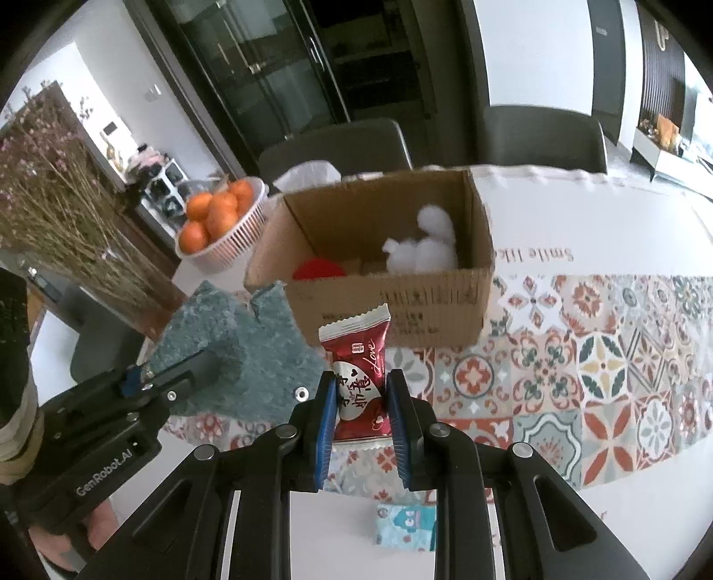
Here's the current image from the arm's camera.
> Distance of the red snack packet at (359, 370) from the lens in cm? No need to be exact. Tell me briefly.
11 cm, roughly.
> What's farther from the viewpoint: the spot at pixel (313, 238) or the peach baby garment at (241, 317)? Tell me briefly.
There isn't a peach baby garment in this view.
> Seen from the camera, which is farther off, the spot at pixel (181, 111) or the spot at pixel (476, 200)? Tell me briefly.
The spot at pixel (181, 111) sits farther back.
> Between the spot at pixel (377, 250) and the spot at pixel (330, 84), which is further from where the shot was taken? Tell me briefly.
The more distant is the spot at pixel (330, 84).
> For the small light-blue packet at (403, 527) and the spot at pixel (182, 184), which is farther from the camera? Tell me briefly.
The spot at pixel (182, 184) is more distant.
